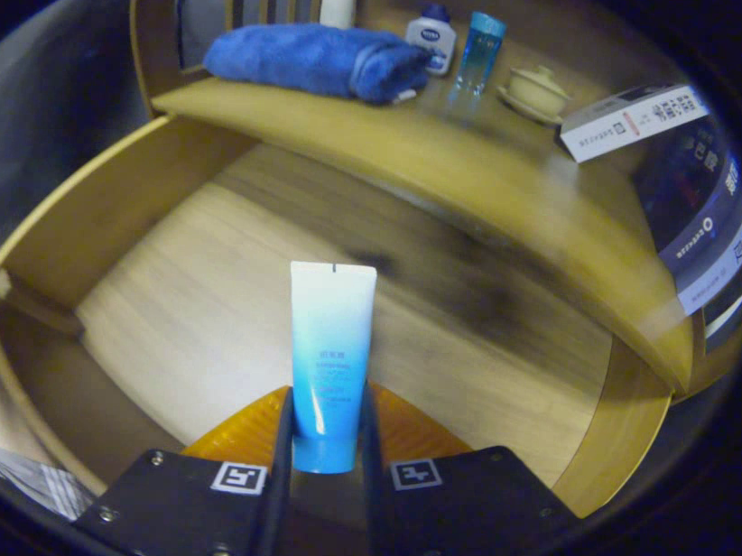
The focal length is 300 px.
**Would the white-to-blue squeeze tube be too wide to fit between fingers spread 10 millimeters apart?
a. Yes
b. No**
a. Yes

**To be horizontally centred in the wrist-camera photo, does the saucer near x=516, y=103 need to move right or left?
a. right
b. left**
b. left

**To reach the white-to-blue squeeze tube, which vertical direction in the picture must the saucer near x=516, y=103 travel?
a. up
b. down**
b. down

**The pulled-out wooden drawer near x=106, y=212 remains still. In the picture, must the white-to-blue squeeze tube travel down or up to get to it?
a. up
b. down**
a. up

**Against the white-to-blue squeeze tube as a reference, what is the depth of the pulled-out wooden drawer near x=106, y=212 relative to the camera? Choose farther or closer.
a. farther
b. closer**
a. farther

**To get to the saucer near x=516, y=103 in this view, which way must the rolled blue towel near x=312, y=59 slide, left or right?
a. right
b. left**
a. right

